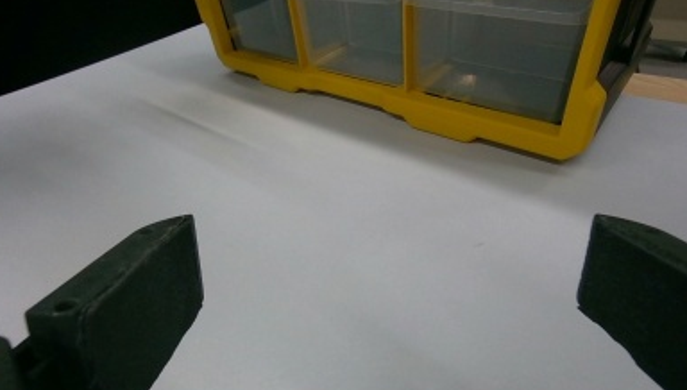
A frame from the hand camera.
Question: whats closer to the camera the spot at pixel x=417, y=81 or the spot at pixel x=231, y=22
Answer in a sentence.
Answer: Weighing the spot at pixel x=417, y=81 against the spot at pixel x=231, y=22 for camera distance, the nearer is the spot at pixel x=417, y=81.

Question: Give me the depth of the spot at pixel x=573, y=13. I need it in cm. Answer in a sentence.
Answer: The picture puts the spot at pixel x=573, y=13 at a depth of 20.2 cm.

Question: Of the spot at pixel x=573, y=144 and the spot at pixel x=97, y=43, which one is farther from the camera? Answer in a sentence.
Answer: When the spot at pixel x=97, y=43 and the spot at pixel x=573, y=144 are compared by camera distance, the farther is the spot at pixel x=97, y=43.

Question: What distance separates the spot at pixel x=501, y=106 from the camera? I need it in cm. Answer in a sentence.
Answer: The picture puts the spot at pixel x=501, y=106 at a depth of 27.1 cm.

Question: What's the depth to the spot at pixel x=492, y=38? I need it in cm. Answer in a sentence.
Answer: The z-distance from the camera to the spot at pixel x=492, y=38 is 25.0 cm.

